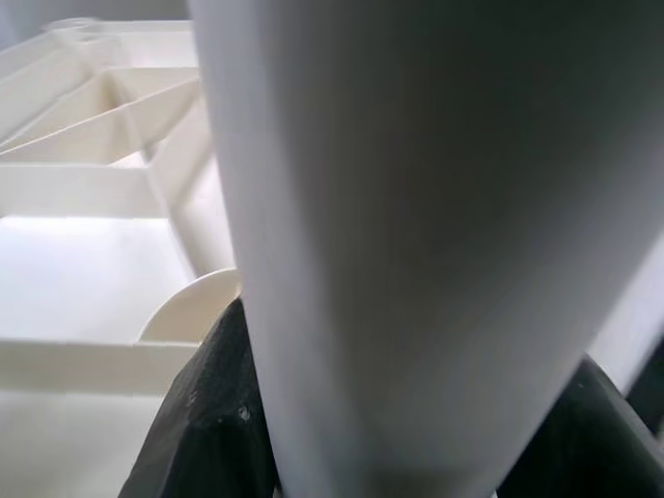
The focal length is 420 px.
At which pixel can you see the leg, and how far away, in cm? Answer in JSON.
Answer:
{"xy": [415, 208], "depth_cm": 4.6}

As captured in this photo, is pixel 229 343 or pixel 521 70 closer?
pixel 521 70

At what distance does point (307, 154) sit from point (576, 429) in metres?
0.055

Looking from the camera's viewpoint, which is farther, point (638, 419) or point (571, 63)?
point (638, 419)

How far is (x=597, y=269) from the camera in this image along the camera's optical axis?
0.057m

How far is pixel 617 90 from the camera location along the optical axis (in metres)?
0.042

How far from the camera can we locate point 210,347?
66mm

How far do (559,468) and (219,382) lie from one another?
51mm

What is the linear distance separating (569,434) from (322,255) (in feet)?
0.149

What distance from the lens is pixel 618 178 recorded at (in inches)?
1.85

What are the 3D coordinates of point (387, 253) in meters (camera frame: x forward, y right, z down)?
(0.049, 0.007, 0.001)

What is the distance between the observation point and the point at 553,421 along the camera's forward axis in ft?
0.203

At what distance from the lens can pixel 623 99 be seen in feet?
0.139

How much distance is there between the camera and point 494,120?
4.2 centimetres

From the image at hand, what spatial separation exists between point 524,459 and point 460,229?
41mm

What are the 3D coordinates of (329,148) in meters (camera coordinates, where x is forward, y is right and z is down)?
(0.047, 0.000, -0.010)

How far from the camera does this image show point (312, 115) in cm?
4.7
